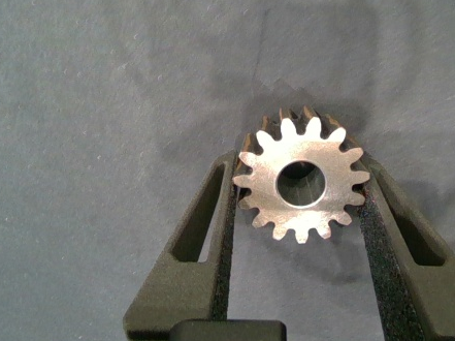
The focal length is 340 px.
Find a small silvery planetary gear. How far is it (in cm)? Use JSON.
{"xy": [289, 143], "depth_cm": 10.2}
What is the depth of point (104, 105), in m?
0.13
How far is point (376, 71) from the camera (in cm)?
12.3
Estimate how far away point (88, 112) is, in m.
0.13
